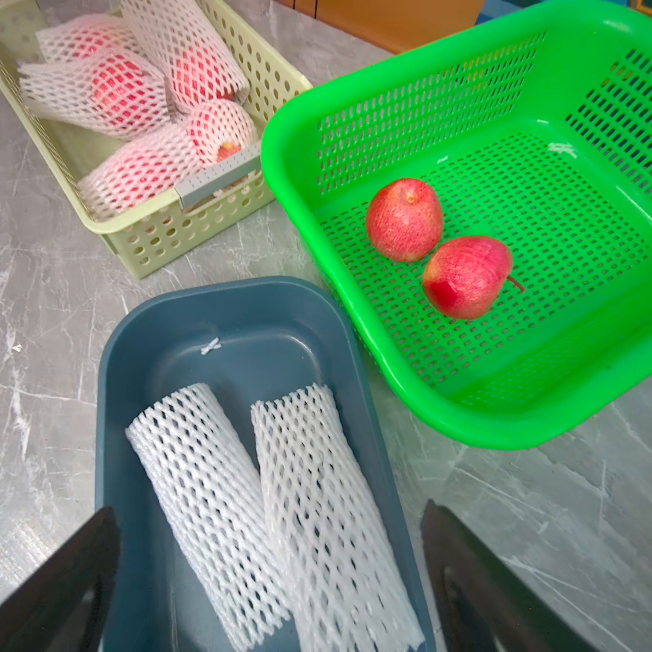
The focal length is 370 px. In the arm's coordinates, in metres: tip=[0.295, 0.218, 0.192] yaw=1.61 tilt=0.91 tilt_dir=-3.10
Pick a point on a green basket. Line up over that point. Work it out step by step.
Green basket: pixel (282, 142)
Where the gripper would land: (273, 514)
Offset right in the image: about 0.005 m
Offset up in the image: about 0.229 m
Image right, in the arm's axes = (cos(yaw), sin(yaw)) = (cos(1.61), sin(1.61)) = (-0.039, 0.999)
Image up, in the arm's axes = (-sin(yaw), cos(yaw)) = (-0.999, -0.039)
Move = offset right * image right + offset up * image up = 0.005 * (-0.039, 0.999) + 0.229 * (-0.999, -0.039) = (-0.229, -0.004) m
Target = tip + move = (0.295, 0.218) + (-0.229, -0.004) = (0.066, 0.214) m
Length of the move = sqrt((-0.229)^2 + (-0.004)^2) = 0.229 m
Lined up before moving (within 0.02 m)? 0.229 >= 0.02, so no
